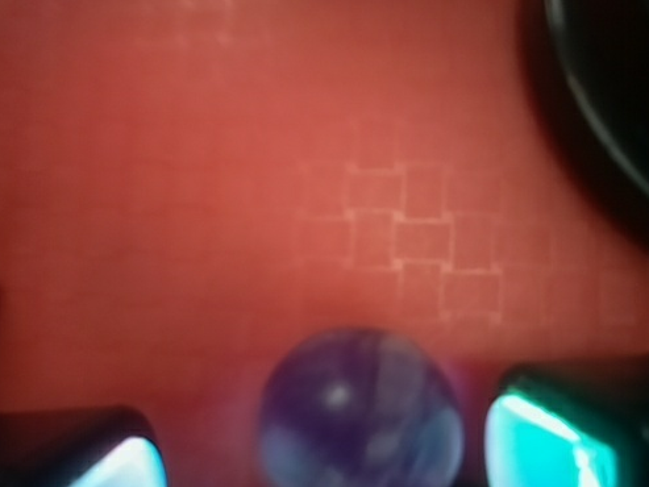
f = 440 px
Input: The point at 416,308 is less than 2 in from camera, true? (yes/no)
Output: no
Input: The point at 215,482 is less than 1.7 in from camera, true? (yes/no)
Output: no
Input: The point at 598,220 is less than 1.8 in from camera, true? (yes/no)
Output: no
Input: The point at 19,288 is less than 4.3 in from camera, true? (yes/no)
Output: yes
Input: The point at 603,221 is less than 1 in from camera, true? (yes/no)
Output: no
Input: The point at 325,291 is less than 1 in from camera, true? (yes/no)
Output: no
